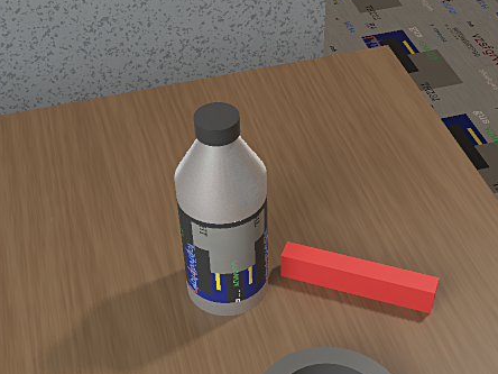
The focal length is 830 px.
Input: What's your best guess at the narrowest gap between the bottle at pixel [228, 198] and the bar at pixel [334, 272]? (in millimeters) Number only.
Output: 11
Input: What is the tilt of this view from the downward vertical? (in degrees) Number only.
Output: 48
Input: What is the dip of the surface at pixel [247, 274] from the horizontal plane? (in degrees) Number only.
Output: 90
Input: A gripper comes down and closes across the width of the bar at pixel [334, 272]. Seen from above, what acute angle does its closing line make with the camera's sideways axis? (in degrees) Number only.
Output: 69
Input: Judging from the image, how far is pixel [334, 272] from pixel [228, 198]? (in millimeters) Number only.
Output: 127
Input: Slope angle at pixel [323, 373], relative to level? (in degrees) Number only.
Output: 90
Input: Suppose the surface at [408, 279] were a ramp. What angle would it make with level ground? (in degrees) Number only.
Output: 0
